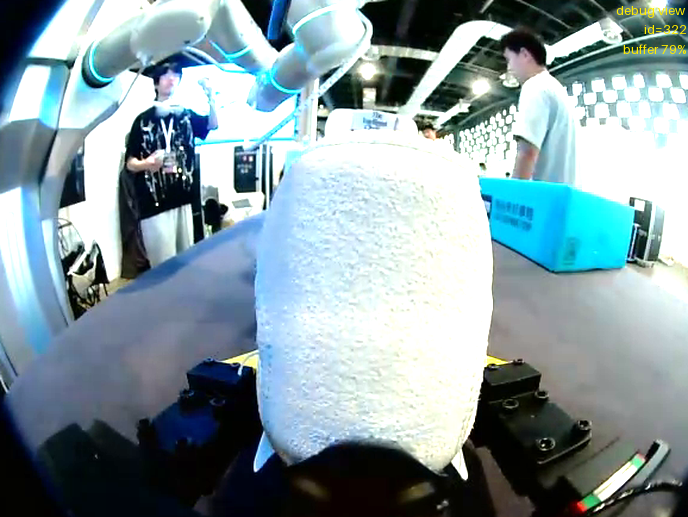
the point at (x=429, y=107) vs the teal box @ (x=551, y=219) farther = the point at (x=429, y=107)
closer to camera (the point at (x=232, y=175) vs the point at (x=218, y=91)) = the point at (x=218, y=91)
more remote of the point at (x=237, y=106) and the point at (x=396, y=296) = the point at (x=237, y=106)
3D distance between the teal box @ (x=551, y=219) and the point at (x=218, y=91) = 2.1 m
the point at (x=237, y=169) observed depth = 4.2 m
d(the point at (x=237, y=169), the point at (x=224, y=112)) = 3.0 m
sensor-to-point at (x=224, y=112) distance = 1.5 m
